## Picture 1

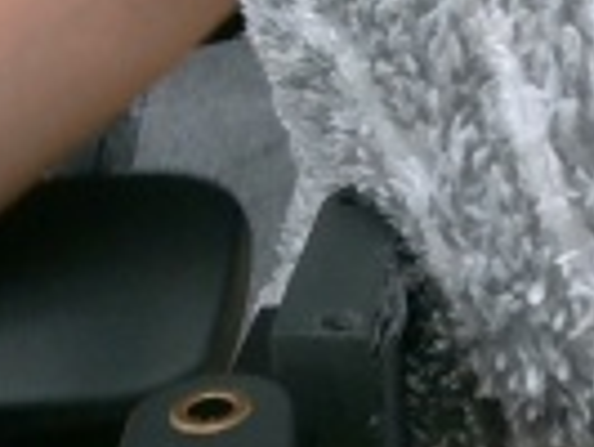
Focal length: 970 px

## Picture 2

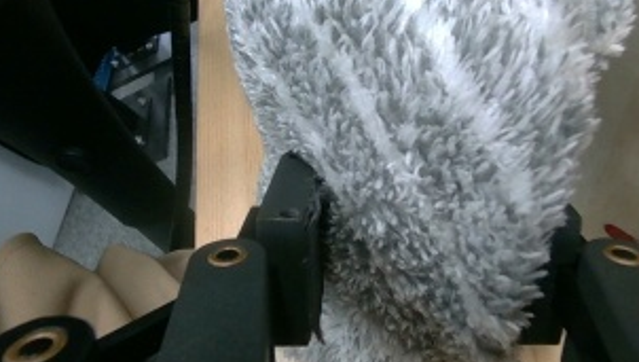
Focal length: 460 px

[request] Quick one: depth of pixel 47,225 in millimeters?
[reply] 1295 millimeters
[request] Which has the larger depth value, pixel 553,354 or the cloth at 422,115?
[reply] pixel 553,354
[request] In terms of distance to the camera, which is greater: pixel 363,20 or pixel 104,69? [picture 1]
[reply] pixel 104,69
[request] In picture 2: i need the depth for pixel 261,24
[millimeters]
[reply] 79 millimeters
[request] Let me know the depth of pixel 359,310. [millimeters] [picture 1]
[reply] 77 millimeters
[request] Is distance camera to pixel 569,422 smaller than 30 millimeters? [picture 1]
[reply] nope
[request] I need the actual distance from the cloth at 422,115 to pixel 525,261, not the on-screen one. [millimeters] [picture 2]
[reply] 28 millimeters
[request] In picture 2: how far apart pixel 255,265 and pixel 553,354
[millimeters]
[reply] 90 millimeters
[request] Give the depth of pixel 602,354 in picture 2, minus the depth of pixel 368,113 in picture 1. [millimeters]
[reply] -25 millimeters
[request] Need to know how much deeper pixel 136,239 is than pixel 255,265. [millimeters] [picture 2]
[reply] 1102 millimeters
